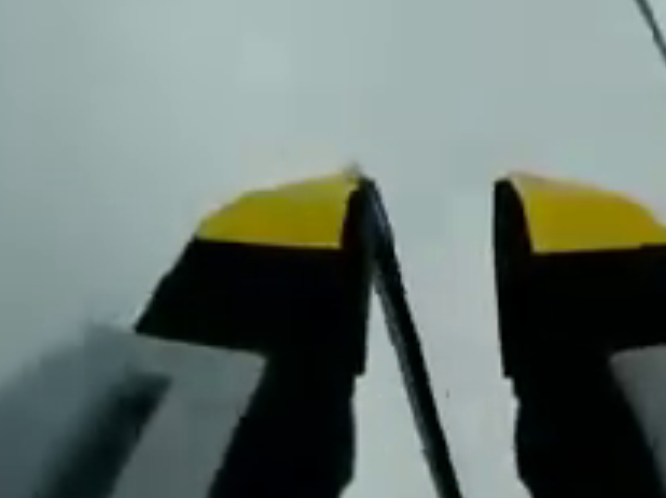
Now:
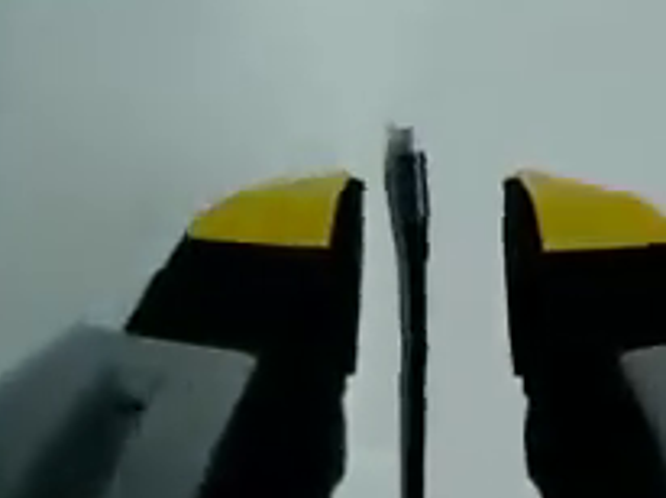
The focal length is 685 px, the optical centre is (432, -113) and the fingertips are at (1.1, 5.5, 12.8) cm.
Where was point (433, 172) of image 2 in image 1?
[382, 198]
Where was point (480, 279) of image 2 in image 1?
[467, 284]
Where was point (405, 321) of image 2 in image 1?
[396, 331]
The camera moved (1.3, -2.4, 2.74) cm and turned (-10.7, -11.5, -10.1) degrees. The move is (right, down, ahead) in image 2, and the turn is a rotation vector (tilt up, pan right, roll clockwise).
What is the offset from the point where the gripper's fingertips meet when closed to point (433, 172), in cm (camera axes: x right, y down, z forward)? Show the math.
Match in image 1: (382, 198)
Lens distortion: significant, but it mostly cancels in the depth
With the camera's turn undone = (382, 198) rotated by (10.7, 11.5, 10.1) degrees = (479, 53)
Parallax in y = 53 − 172 = -119 px
Pixels from centre = 53 − (-113) = 166 px
Depth = (focal length × move down − pixels from centre × move ahead) ÷ parallax = (685 × (-2.4) − 166 × 2.74) ÷ (-119) = (-1644 − 454.84) ÷ (-119) = -2098.84 ÷ (-119) = 17.6 cm
Right of the camera ≈ 0.0 cm
Down from the camera ≈ 7.8 cm
From the fingertips = (right, down, depth) − fingertips = (0.0, 7.8, 17.6) − (1.1, 5.5, 12.8) = (-1.1, 2.3, 4.8) cm
Between the fingers? no
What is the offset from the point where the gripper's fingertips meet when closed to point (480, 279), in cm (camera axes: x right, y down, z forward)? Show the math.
Match in image 1: (467, 284)
Lens distortion: significant, but it mostly cancels in the depth
With the camera's turn undone = (467, 284) rotated by (10.7, 11.5, 10.1) degrees = (543, 146)
Parallax in y = 146 − 279 = -133 px
Pixels from centre = 146 − (-113) = 259 px
Depth = (focal length × move down − pixels from centre × move ahead) ÷ parallax = (685 × (-2.4) − 259 × 2.74) ÷ (-133) = (-1644 − 709.66) ÷ (-133) = -2353.66 ÷ (-133) = 17.7 cm
Right of the camera ≈ 1.4 cm
Down from the camera ≈ 11.5 cm
From the fingertips = (right, down, depth) − fingertips = (1.4, 11.5, 17.7) − (1.1, 5.5, 12.8) = (0.3, 6.0, 4.9) cm
Between the fingers? no
